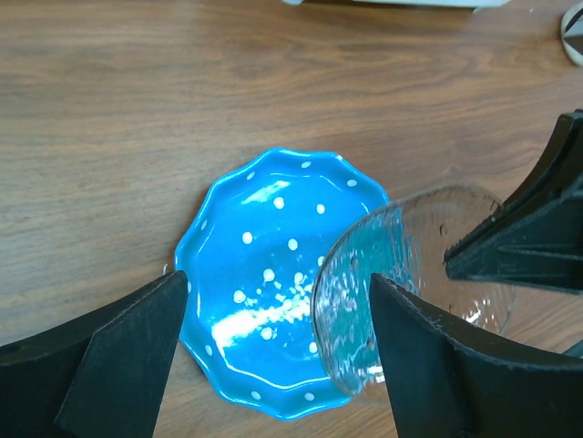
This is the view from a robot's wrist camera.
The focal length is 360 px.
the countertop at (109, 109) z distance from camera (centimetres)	23.2
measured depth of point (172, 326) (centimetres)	12.9
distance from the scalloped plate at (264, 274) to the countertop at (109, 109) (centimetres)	15.3
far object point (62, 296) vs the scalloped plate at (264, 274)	scalloped plate at (264, 274)
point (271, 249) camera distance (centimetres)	26.5
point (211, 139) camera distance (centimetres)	26.1
